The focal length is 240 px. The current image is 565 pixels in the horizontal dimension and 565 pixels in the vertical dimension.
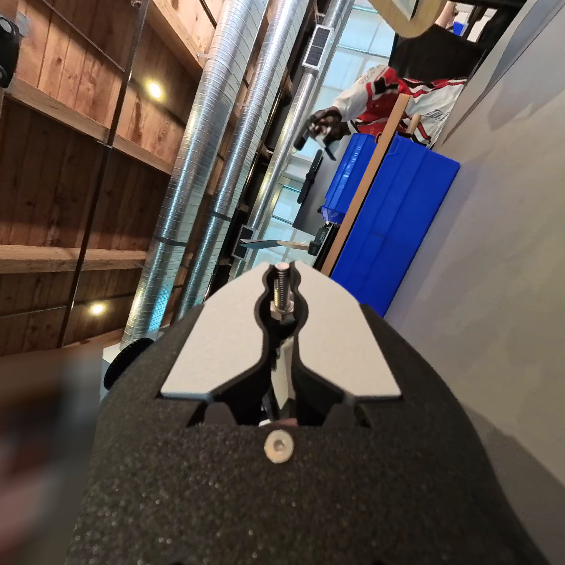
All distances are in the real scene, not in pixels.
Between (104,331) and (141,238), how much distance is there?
1.42m

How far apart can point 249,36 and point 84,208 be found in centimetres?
262.2

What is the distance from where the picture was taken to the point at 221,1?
9.484 feet

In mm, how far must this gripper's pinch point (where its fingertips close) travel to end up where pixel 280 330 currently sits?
72

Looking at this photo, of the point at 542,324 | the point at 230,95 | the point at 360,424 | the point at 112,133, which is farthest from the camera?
the point at 230,95

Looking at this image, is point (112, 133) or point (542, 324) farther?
point (112, 133)

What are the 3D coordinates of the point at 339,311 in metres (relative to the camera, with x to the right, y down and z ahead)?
(0.022, 0.011, 0.091)

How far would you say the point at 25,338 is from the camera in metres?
2.45

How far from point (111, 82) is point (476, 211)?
321.0 cm

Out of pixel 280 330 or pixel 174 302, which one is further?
pixel 174 302

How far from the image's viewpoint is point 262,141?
4211 mm

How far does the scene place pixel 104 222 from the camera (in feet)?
8.85

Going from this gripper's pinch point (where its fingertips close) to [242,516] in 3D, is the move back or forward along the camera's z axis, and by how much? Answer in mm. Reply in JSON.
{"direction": "back", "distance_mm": 103}

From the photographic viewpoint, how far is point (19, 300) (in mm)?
2255

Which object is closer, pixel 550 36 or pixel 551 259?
pixel 551 259

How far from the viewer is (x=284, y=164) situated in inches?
184.76

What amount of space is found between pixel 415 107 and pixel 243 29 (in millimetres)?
2623

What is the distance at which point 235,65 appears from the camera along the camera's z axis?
8.677 feet

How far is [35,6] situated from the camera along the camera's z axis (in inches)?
64.04

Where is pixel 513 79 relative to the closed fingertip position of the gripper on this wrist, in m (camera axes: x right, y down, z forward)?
(0.286, -0.241, 0.150)

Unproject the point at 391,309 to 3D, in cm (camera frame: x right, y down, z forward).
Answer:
(16.6, 4.1, 36.2)

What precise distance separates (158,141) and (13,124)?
1.36m

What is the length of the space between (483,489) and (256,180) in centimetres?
535.5

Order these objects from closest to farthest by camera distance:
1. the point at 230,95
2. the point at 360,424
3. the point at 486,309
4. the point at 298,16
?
the point at 360,424 < the point at 486,309 < the point at 230,95 < the point at 298,16

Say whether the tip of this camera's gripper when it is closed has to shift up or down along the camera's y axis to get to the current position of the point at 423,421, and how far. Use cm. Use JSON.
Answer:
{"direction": "down", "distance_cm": 4.3}

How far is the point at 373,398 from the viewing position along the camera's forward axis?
6.3 cm

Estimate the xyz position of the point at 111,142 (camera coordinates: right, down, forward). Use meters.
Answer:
(-1.472, -1.208, 2.046)
